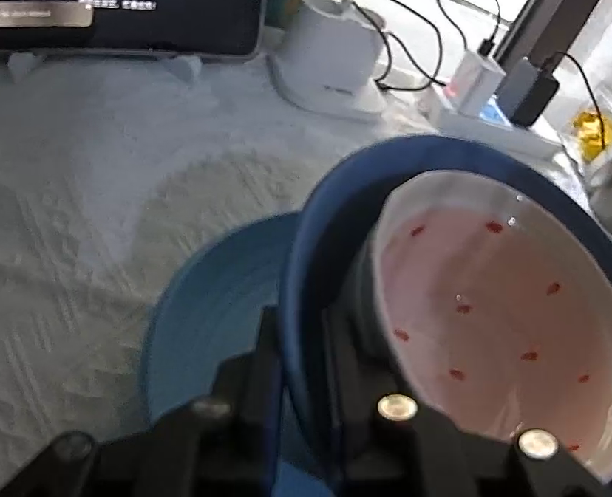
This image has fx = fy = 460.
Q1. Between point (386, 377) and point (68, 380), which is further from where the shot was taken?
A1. Point (68, 380) lies farther out.

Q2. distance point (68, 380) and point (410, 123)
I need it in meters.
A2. Straight line: 0.363 metres.

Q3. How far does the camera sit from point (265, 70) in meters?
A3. The depth is 0.380 metres.

